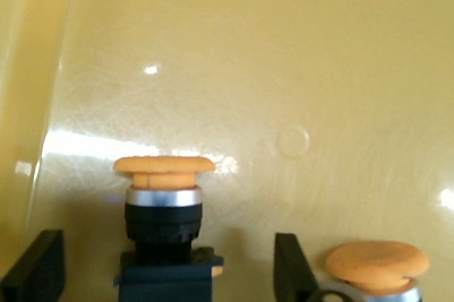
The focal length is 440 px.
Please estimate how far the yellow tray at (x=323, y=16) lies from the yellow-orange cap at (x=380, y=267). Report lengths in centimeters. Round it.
Somewhere around 12 cm.
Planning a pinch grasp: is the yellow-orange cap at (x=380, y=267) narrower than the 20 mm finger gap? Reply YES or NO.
NO
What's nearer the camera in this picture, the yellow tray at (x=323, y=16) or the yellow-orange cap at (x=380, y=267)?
Closer: the yellow-orange cap
